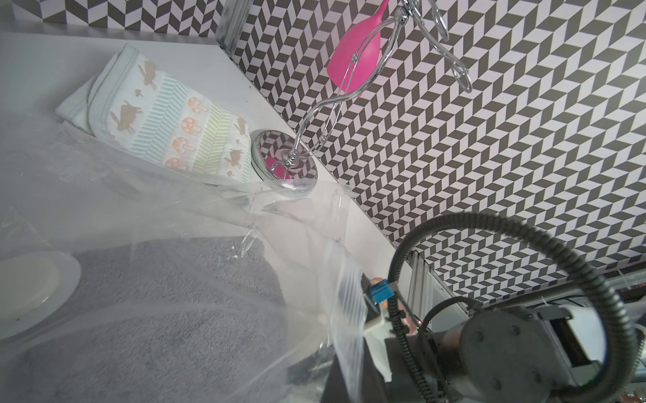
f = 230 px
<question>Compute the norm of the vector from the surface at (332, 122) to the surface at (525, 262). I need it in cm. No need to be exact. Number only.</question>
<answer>62</answer>
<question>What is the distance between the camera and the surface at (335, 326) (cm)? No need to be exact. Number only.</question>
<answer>9</answer>
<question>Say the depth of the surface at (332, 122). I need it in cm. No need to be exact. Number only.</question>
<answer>59</answer>
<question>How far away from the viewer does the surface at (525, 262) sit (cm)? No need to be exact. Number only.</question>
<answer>61</answer>
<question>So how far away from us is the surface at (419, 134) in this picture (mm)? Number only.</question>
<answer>546</answer>
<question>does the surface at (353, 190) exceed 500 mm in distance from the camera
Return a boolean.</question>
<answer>true</answer>
